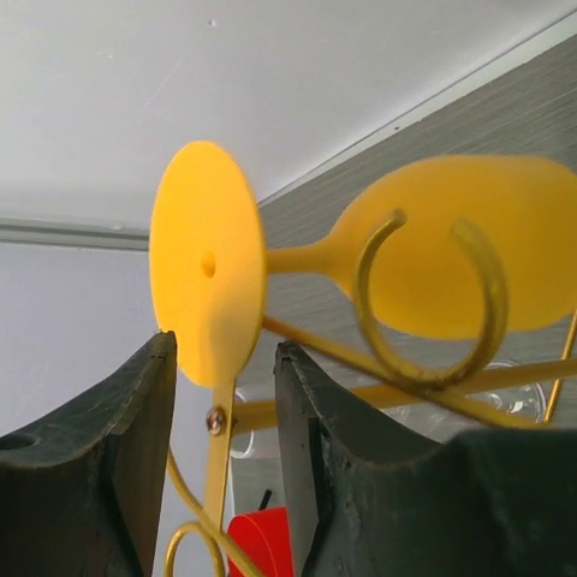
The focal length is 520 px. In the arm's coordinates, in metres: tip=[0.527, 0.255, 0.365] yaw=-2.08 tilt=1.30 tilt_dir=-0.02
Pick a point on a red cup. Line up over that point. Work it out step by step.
Red cup: pixel (257, 529)
Spot straight below the gripper: (232, 348)
Gap right in the image ≈ -0.260 m, ignoring height (the point only appears right of the landing spot because of the viewpoint)
Gap up in the image ≈ -0.145 m
Image right, in the arm's axes = (cos(yaw), sin(yaw)) = (cos(-2.08), sin(-2.08)) = (-0.487, -0.873)
Image up, in the arm's axes = (-sin(yaw), cos(yaw)) = (0.873, -0.487)
Move = gap right × image right + gap up × image up = -0.260 × (-0.487, -0.873) + (-0.145) × (0.873, -0.487) = (0.000, 0.298) m
Target = tip + move = (0.527, 0.255) + (0.000, 0.298) = (0.527, 0.553) m
Length of the move = √(0.000² + 0.298²) = 0.298 m
Lined up before the move (within 0.02 m)? 0.298 ≥ 0.02, so no
